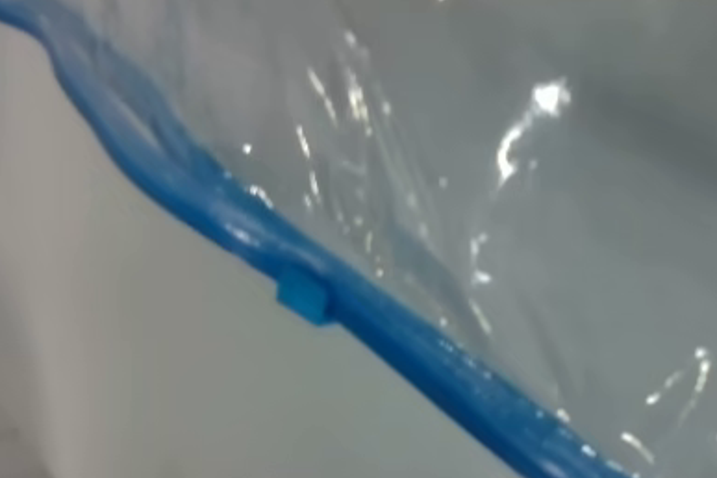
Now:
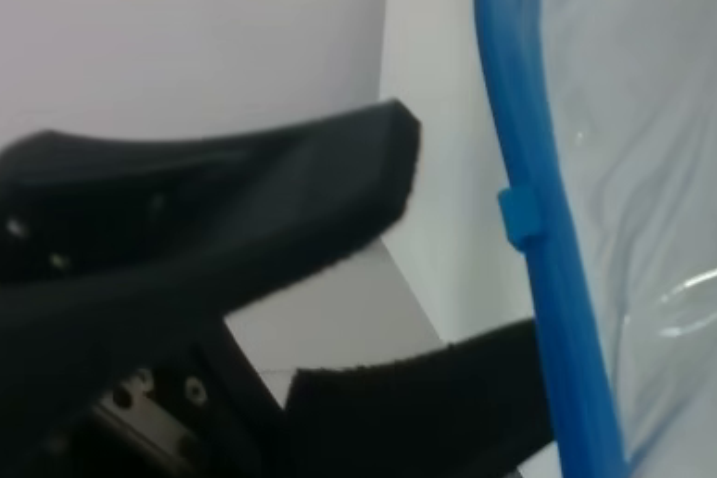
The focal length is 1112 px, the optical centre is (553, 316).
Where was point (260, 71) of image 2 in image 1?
out of view
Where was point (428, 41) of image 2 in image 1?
out of view
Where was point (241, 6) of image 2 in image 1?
out of view
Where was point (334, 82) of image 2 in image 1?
out of view
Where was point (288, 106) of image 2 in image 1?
out of view
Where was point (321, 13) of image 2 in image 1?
out of view
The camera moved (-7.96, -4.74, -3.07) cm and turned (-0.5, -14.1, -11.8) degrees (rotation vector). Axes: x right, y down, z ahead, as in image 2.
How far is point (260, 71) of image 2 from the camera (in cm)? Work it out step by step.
In image 1: out of view, so can't triangulate
Estimated depth ≈ 75.8 cm
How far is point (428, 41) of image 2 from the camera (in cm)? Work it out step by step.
In image 1: out of view, so can't triangulate
Estimated depth ≈ 62.9 cm
